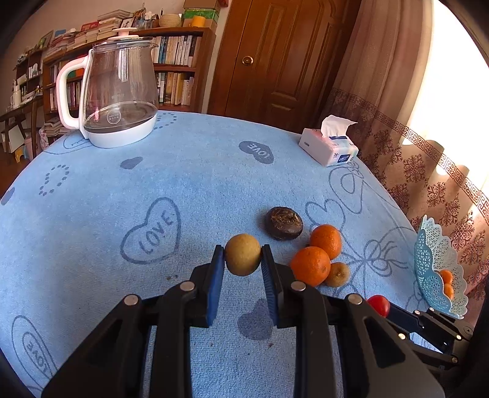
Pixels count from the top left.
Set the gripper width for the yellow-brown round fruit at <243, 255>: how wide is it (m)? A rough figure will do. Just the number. 0.02
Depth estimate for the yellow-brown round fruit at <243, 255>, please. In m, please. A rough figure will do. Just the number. 0.11
